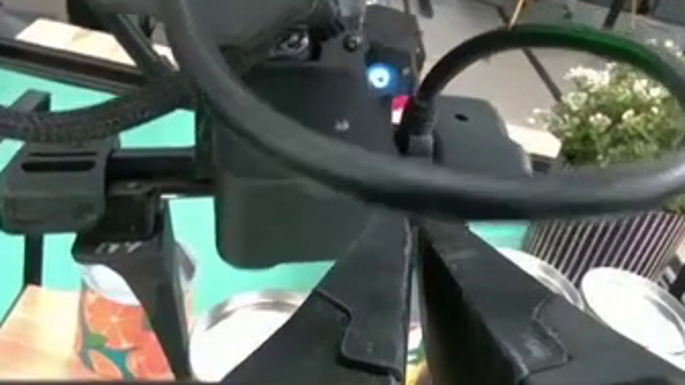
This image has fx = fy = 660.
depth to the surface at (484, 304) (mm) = 75
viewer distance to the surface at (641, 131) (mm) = 528
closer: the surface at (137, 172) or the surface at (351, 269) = surface at (351, 269)
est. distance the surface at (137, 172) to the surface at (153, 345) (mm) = 168
